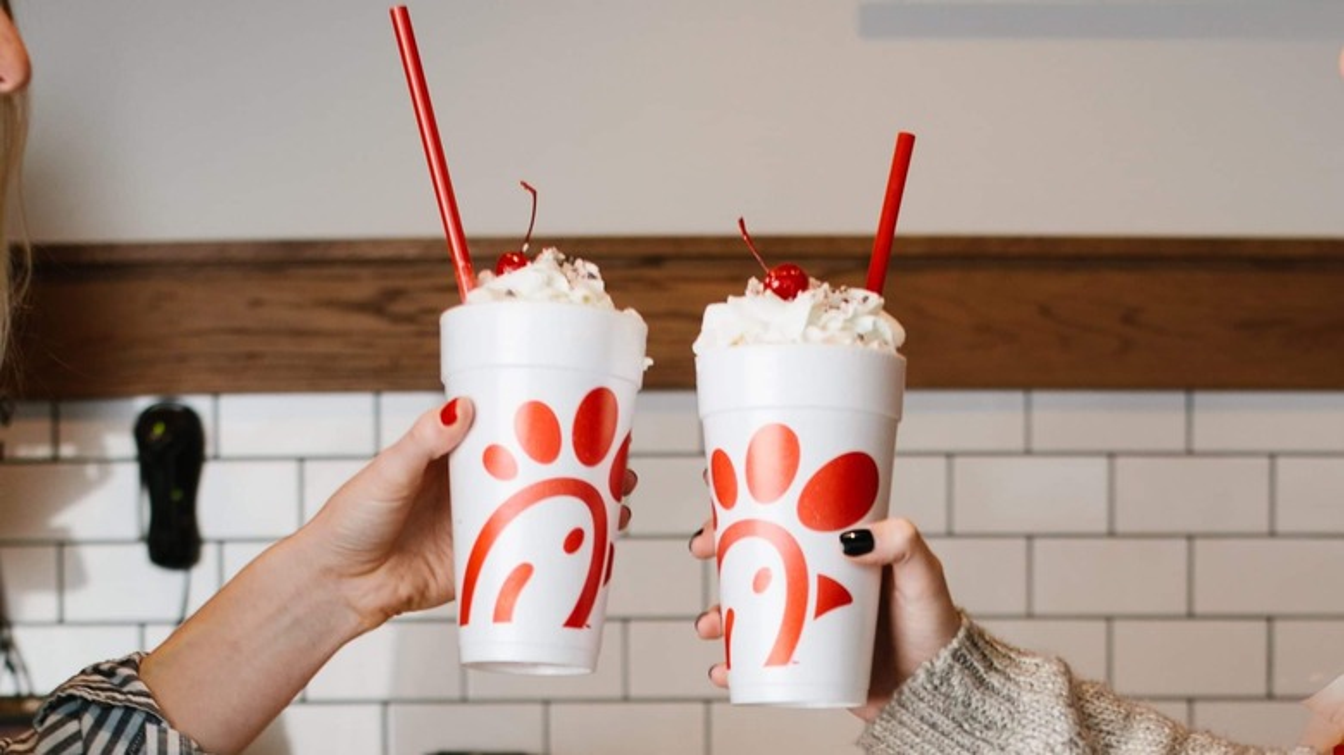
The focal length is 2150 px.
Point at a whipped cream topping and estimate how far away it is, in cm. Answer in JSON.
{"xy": [800, 319], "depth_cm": 94.5}
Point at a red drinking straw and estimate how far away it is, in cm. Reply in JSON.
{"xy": [433, 150], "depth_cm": 99.3}
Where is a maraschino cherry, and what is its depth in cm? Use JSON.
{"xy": [517, 254], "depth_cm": 98.3}
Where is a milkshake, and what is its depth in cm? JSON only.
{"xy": [796, 481], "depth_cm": 93.9}
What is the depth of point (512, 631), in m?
0.95
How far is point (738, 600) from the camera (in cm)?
95.6
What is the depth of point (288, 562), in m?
1.09
